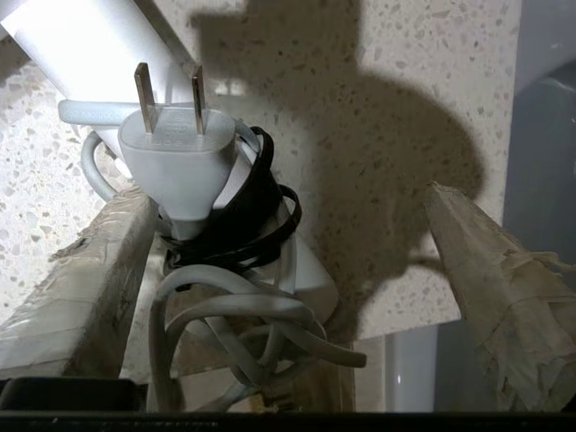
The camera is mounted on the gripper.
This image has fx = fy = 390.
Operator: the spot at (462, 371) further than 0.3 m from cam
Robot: Yes
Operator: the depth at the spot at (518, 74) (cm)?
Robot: 43.3 cm
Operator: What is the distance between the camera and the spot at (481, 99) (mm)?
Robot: 416 mm
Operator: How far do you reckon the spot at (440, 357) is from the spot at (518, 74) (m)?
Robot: 0.405 m
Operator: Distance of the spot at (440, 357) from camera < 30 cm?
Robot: No
